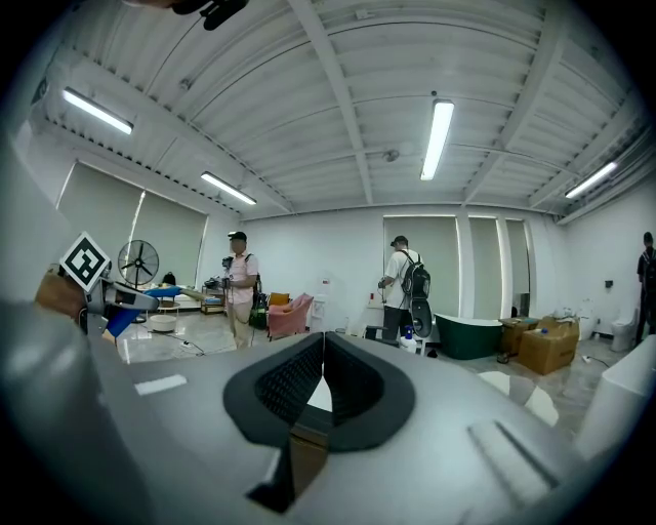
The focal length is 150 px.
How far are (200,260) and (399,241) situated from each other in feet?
14.22

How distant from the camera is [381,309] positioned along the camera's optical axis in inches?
89.57

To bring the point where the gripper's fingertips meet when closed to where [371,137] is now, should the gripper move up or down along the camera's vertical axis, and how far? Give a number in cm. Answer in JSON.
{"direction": "up", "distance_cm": 153.6}

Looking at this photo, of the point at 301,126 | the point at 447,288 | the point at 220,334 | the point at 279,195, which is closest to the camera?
the point at 301,126

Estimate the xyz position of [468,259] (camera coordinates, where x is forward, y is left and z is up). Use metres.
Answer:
(2.289, -2.725, -0.032)

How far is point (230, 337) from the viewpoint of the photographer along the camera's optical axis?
219.0cm

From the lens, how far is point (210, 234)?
11.532 ft

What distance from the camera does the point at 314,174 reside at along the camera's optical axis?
2.44 metres

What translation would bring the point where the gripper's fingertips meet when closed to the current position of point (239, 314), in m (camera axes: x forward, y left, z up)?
(1.318, 0.858, -0.521)

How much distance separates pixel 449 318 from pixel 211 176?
4.32m

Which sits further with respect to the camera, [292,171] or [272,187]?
[272,187]

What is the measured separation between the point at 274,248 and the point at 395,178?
305.0 cm

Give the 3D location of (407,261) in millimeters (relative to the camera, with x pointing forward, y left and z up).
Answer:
(1749, -1014, -46)

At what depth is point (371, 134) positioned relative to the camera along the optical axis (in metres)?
1.54

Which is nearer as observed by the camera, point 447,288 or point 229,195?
point 447,288

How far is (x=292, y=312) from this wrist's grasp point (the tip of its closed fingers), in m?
2.25

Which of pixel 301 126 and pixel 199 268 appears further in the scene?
pixel 199 268

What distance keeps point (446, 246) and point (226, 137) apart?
161.49 inches

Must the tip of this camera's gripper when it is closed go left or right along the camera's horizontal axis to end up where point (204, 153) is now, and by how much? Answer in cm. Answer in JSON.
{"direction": "left", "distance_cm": 165.0}

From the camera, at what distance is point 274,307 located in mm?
2551

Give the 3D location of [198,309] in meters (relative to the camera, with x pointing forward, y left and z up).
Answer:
(3.127, 3.108, -1.264)

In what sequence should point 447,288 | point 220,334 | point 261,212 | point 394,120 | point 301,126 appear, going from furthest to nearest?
1. point 261,212
2. point 447,288
3. point 220,334
4. point 301,126
5. point 394,120

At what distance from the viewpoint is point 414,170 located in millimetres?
2031

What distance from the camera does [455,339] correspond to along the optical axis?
171.9cm

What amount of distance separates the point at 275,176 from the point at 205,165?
127.2cm

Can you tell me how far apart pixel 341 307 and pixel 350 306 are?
0.17m

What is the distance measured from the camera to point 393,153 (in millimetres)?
1414
